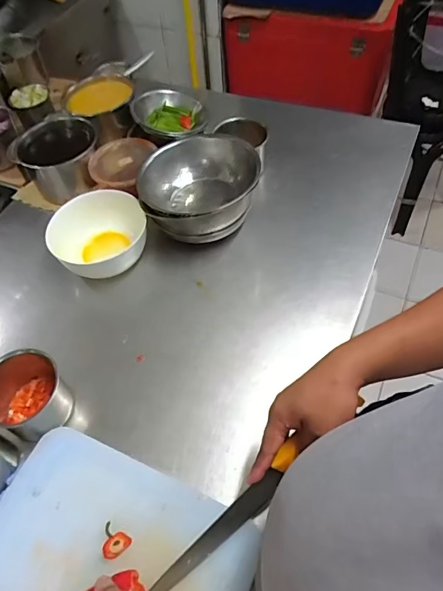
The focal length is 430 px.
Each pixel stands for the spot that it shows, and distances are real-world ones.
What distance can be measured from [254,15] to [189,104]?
110.0 centimetres

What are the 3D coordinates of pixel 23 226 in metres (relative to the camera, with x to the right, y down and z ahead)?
(-0.418, -0.146, 0.902)

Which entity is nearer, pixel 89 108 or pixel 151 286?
pixel 151 286

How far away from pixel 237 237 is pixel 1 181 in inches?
26.37

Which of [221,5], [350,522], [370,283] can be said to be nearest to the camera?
[350,522]

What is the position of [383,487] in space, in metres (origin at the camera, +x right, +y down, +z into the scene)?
(0.106, 0.126, 0.284)

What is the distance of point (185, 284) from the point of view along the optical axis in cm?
83.1

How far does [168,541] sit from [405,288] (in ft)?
5.072

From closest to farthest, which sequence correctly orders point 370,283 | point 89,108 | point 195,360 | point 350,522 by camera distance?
point 350,522 < point 195,360 < point 370,283 < point 89,108

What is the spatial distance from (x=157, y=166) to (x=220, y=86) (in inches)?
58.59

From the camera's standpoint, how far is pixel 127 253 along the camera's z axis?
2.591 ft

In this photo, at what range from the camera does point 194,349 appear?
716 millimetres

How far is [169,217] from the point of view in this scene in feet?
2.477

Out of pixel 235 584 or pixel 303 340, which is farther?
pixel 303 340

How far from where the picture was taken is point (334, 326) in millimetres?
765

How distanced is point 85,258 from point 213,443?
456 mm

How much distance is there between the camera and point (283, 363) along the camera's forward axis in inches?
28.73

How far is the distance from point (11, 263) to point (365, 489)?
778 mm

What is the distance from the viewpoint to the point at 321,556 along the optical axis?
0.305 m

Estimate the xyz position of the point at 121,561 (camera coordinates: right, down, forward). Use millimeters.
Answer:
(-125, 333, 534)

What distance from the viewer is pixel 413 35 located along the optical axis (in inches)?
61.77

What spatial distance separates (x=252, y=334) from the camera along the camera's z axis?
2.426ft

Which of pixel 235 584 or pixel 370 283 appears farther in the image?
pixel 370 283
